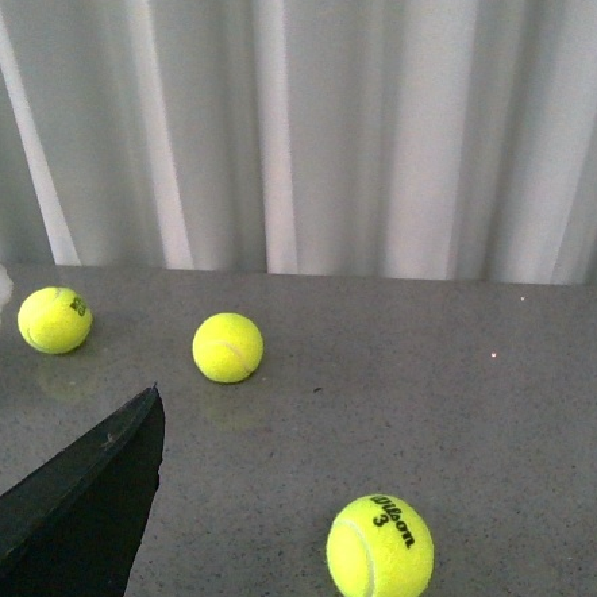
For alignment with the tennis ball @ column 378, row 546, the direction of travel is right.
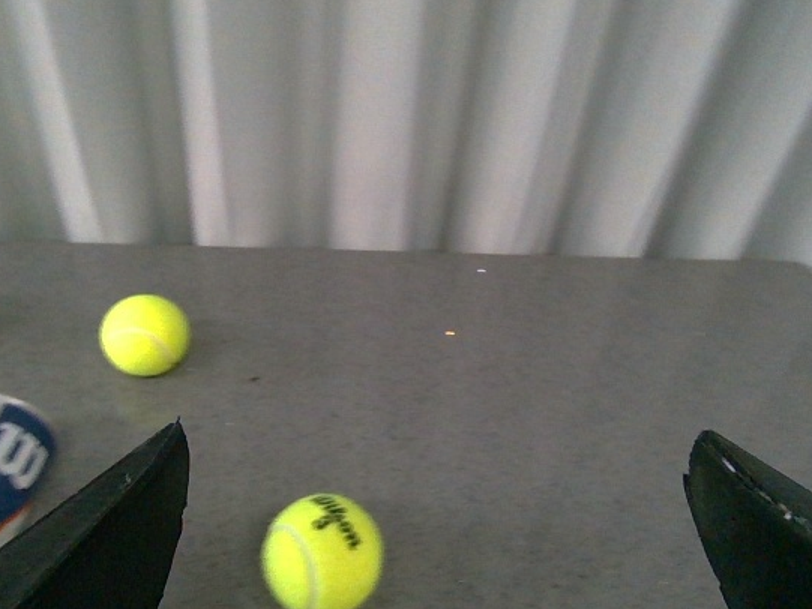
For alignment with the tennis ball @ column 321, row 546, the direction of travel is left.
